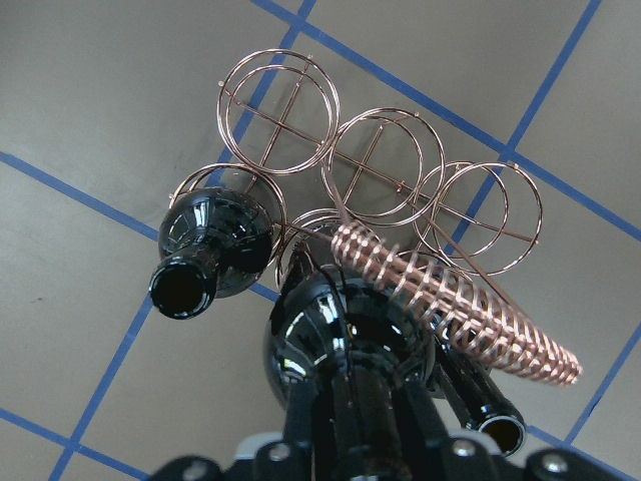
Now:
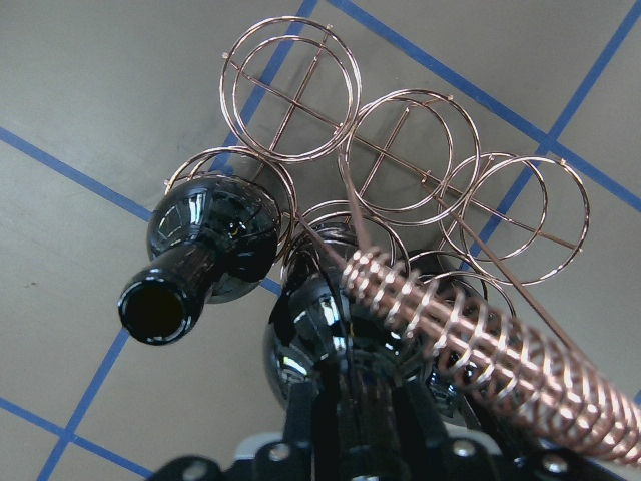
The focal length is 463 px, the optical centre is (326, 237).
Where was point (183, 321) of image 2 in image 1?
[204, 296]
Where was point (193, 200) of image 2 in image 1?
[198, 208]
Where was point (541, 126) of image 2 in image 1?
[500, 138]
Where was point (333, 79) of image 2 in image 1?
[314, 102]
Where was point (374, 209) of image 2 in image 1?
[355, 214]
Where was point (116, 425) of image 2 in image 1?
[120, 432]
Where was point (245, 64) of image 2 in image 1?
[236, 91]
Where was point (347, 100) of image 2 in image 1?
[327, 120]
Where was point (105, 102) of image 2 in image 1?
[107, 128]
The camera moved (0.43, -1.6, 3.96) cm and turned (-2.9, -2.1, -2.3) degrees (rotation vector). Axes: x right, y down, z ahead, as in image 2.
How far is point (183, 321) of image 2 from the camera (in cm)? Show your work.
Same point in image 1: (204, 296)
Lens distortion: small
Corrected for the turn = (204, 296) rotated by (2.9, 2.1, 2.3) degrees = (221, 267)
Disparity in y = 267 - 321 = -54 px
Pixels from centre = 267 - 237 = 30 px
Depth = (focal length · move down - pixels from centre · move ahead) / disparity = (463 · (-1.6) - 30 · 3.96) / (-54) = (-740.8 - 118.8) / (-54) = -859.6 / (-54) = 15.9 cm
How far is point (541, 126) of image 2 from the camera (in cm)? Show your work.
Same point in image 1: (500, 138)
Lens distortion: small
Corrected for the turn = (500, 138) rotated by (2.9, 2.1, 2.3) degrees = (526, 119)
Disparity in x = 526 - 541 = -15 px
Pixels from centre = 526 - 326 = 200 px
Depth = (focal length · move right - pixels from centre · move ahead) / disparity = (463 · 0.43 - 200 · 3.96) / (-15) = (199.09 - 792) / (-15) = -592.91 / (-15) = 39.5 cm
